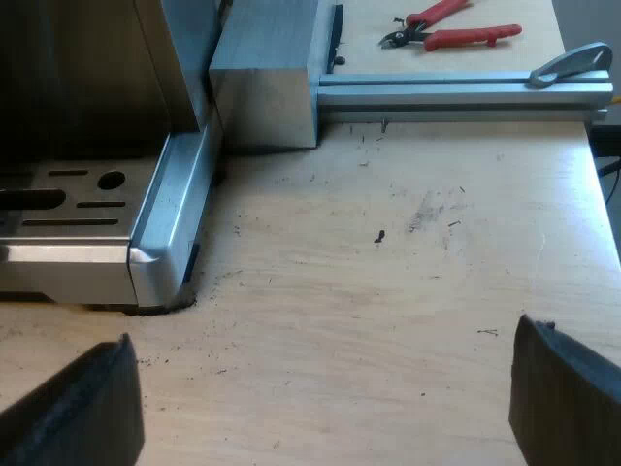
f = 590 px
Point (291, 107) is at a depth of 48.7 centimetres.
As the crow flies, point (512, 329) to the aluminium rail at pixel (455, 96) is 21.9 centimetres.
The camera sees the aluminium rail at pixel (455, 96) at a depth of 50.9 centimetres.
The camera is separated from point (512, 329) by 38.8 centimetres.
The distance from the camera to point (329, 327) is 40.2 centimetres.
For point (490, 422) versus point (59, 341), closer to the camera is point (490, 422).
Point (604, 308) sits 39.3 centimetres from the camera.
